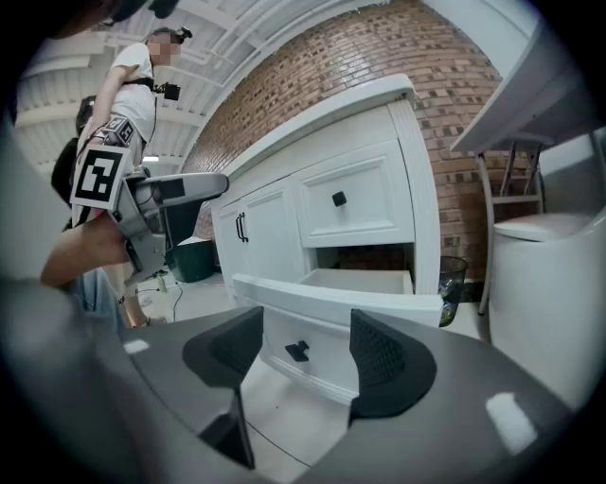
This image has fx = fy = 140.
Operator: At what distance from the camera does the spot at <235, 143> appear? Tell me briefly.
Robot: The spot at <235, 143> sits about 133.4 cm away.
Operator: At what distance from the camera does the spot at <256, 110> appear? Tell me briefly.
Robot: The spot at <256, 110> sits about 106.5 cm away.
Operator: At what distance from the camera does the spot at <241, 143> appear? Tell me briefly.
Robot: The spot at <241, 143> sits about 125.8 cm away.
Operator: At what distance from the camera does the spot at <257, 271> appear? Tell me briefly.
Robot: The spot at <257, 271> sits about 58.9 cm away.
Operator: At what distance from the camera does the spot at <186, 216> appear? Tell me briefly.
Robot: The spot at <186, 216> sits about 17.5 cm away.
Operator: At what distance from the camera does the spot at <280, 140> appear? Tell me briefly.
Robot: The spot at <280, 140> sits about 35.8 cm away.
